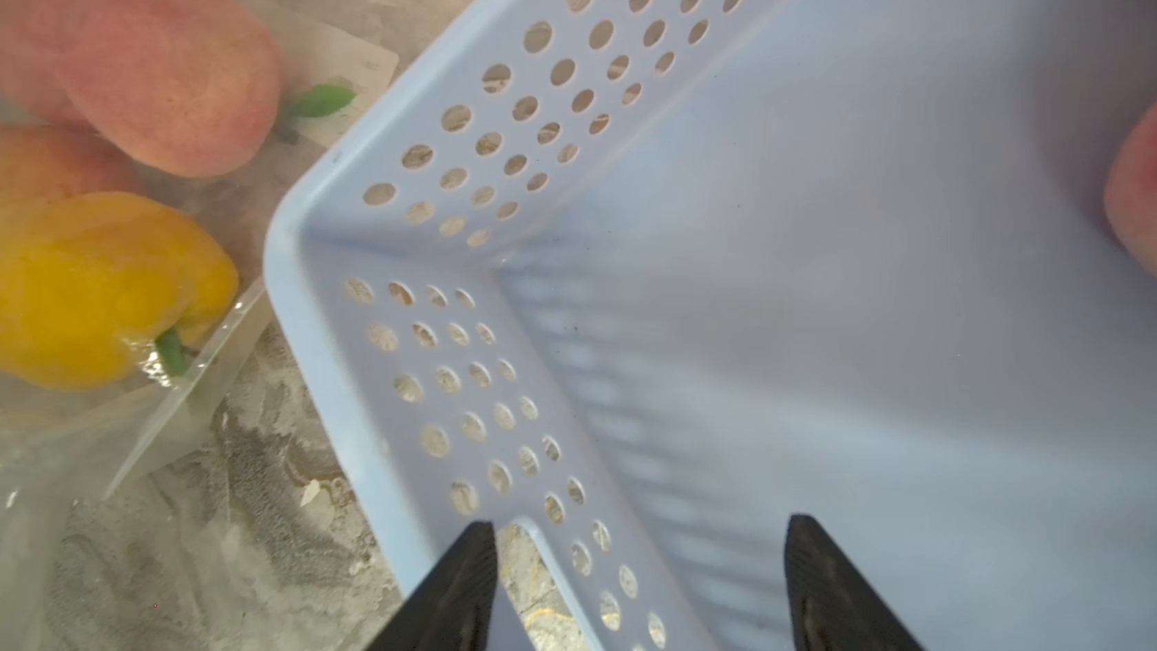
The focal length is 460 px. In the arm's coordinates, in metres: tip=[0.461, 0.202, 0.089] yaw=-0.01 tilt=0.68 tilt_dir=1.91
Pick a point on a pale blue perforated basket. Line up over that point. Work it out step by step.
Pale blue perforated basket: at (315, 365)
Where the gripper would land: (692, 473)
Offset right in the picture: about -0.073 m
Offset up in the picture: about 0.035 m
Picture right, in the arm's axes = (cos(yaw), sin(yaw)) = (cos(-0.01), sin(-0.01)) = (1.000, -0.010)
Picture up, in the arm's axes = (-sin(yaw), cos(yaw)) = (0.010, 1.000)
Move = offset right * picture right + offset up * picture up = -0.073 * (1.000, -0.010) + 0.035 * (0.010, 1.000) = (-0.073, 0.036) m
Goal = tip + move = (0.461, 0.202) + (-0.073, 0.036) = (0.388, 0.238) m
Length of the move = sqrt((-0.073)^2 + 0.036^2) = 0.081 m
Already lined up (within 0.02 m)? 0.081 >= 0.02, so no
